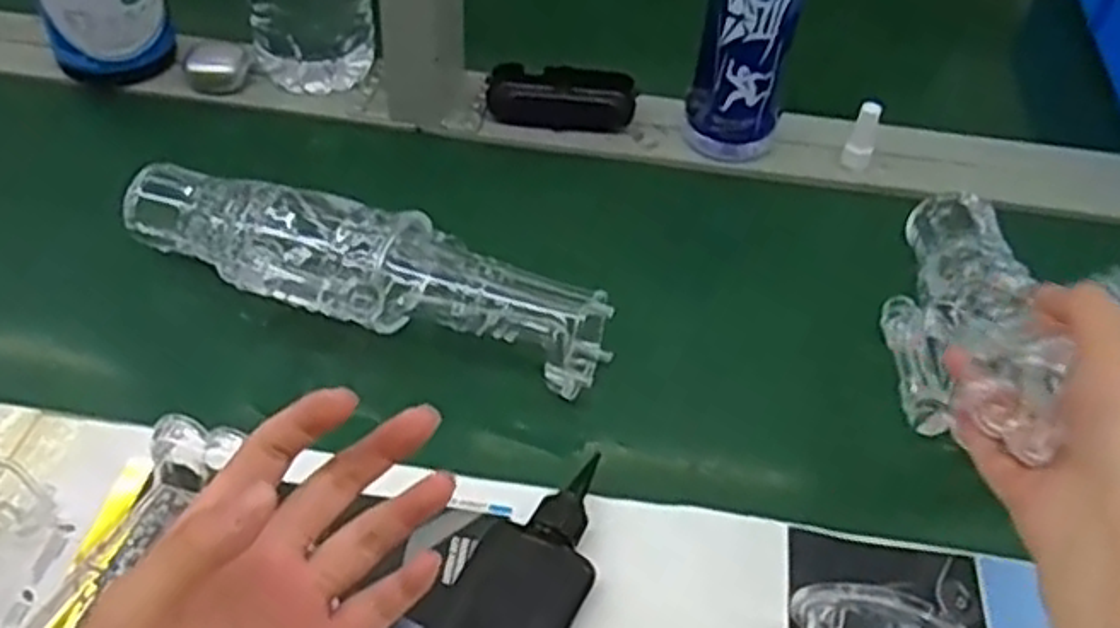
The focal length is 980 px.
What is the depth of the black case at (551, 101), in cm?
74.1
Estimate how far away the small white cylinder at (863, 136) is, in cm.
71.0
